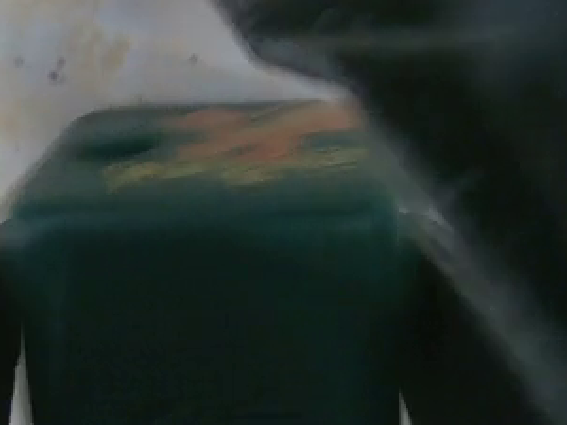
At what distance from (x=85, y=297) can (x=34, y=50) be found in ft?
0.220

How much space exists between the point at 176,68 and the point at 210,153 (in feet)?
0.122

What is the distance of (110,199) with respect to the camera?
10.5 cm

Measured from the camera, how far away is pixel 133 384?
0.359 feet

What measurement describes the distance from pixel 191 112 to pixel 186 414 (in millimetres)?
60

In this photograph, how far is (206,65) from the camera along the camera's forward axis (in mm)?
154

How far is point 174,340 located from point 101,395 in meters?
0.013

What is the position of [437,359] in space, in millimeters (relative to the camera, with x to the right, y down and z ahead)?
(21, 20, 118)

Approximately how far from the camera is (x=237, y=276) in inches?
4.11

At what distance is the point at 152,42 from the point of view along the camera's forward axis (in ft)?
0.498

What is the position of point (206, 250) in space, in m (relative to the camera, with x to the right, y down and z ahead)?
(-0.010, 0.005, 0.103)

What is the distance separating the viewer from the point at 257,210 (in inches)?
4.08

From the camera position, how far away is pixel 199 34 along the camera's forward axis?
0.151 metres

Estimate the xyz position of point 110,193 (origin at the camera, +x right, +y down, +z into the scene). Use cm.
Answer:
(-2.3, -0.3, 10.7)

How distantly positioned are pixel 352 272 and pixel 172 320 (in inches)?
0.93

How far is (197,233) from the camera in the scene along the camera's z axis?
10.3cm

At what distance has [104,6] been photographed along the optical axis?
0.149m
